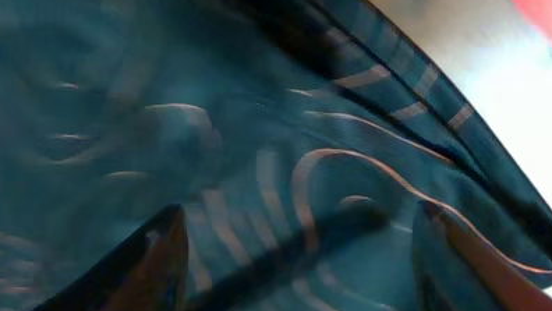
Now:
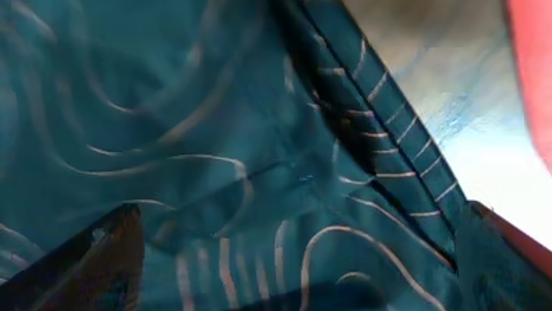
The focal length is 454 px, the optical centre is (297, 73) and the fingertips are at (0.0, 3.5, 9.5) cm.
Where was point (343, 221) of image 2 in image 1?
[323, 142]
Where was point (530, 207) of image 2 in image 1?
[530, 74]
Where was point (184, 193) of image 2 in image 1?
[150, 155]
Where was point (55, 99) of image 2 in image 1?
[5, 94]
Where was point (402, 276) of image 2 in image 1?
[401, 187]
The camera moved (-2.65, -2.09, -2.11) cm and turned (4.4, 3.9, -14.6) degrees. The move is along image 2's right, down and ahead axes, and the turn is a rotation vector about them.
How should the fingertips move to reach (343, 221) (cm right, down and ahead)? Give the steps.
Match in image 1: (323, 142)
Lens distortion: small
Corrected for the turn = (323, 142) rotated by (-4.4, -3.9, 14.6) degrees = (270, 178)
Shift in x = 270 - 343 = -73 px
Pixels from centre = 270 - 297 = -27 px
Depth = (focal length · move right - pixels from centre · move ahead) / shift = (454 · (-2.65) - (-27) · (-2.11)) / (-73) = (-1203.1 - 56.97) / (-73) = -1260.07 / (-73) = 17.3 cm
Right of the camera = (x - centre x) · depth / focal length = (343 - 297) · 17.3 / 454 = 1.8 cm
Down from the camera = (y - centre y) · depth / focal length = (221 - 73) · 17.3 / 454 = 5.6 cm
From the fingertips = (right, down, depth) - fingertips = (1.8, 5.6, 17.3) - (0.0, 3.5, 9.5) = (1.8, 2.1, 7.8) cm
Between the fingers? no
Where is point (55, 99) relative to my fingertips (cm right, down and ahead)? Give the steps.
Match in image 1: (5, 94)
Lens distortion: small
Corrected for the turn = (5, 94) rotated by (-4.4, -3.9, 14.6) degrees = (-41, 48)
Shift in x = -41 - 55 = -96 px
Pixels from centre = -41 - 297 = -338 px
Depth = (focal length · move right - pixels from centre · move ahead) / shift = (454 · (-2.65) - (-338) · (-2.11)) / (-96) = (-1203.1 - 713.18) / (-96) = -1916.28 / (-96) = 20.0 cm
Right of the camera = (x - centre x) · depth / focal length = (55 - 297) · 20.0 / 454 = -10.7 cm
Down from the camera = (y - centre y) · depth / focal length = (99 - 73) · 20.0 / 454 = 1.1 cm
From the fingertips = (right, down, depth) - fingertips = (-10.7, 1.1, 20.0) - (0.0, 3.5, 9.5) = (-10.7, -2.4, 10.5) cm
Between the fingers? no
